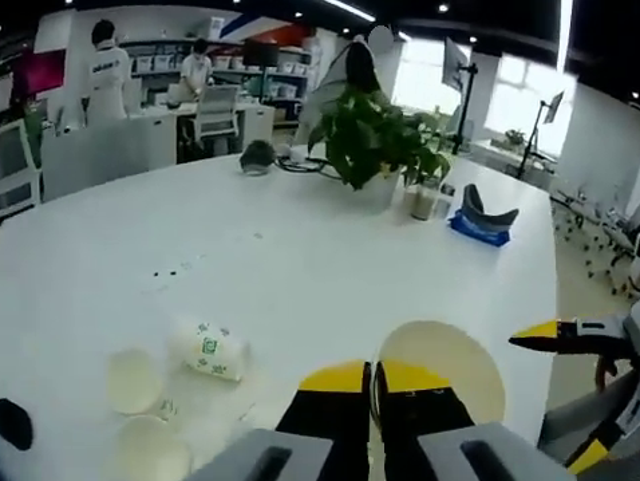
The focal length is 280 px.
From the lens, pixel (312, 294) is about 0.45 m away.
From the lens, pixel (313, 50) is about 5.35 m away.
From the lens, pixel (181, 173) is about 0.85 m away.
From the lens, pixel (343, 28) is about 5.24 m away.
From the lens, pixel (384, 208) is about 0.78 m away.
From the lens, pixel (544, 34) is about 2.50 m away.
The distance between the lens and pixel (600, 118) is 2.72 m.
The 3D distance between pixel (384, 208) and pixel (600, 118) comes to 5.41 m.
